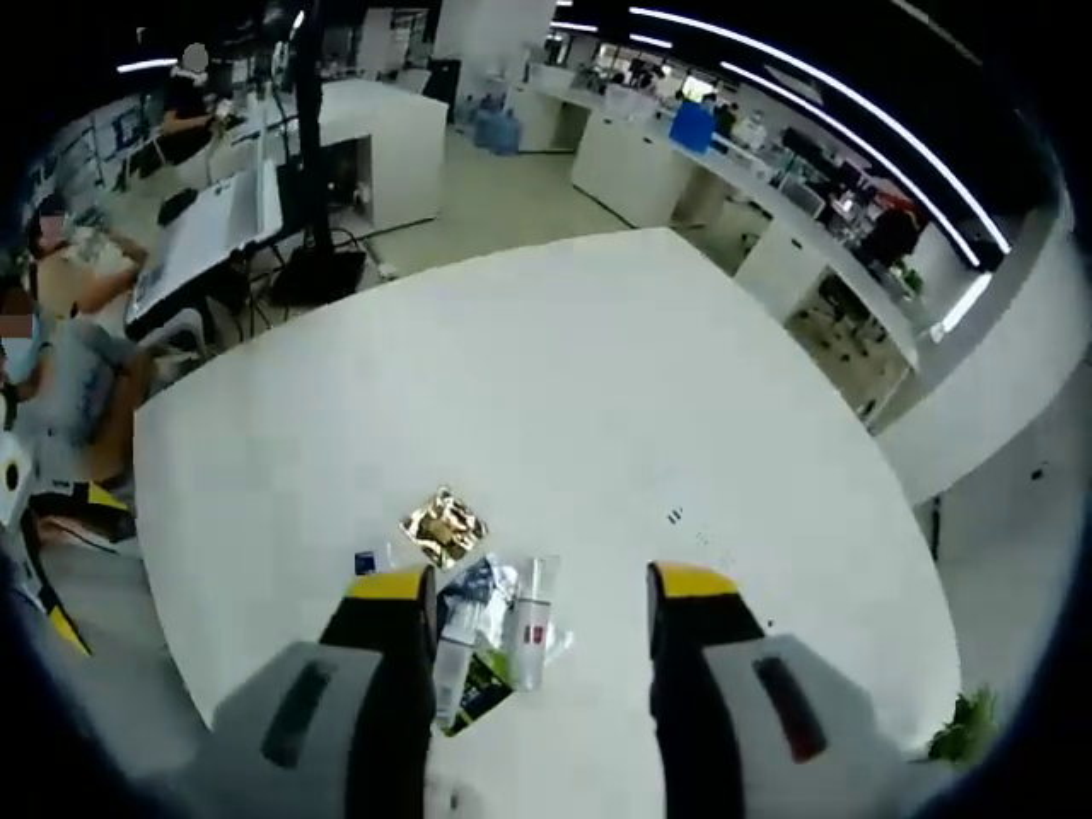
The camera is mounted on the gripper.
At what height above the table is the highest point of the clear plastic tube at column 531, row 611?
approximately 33 mm

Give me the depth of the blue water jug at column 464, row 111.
approximately 2746 mm

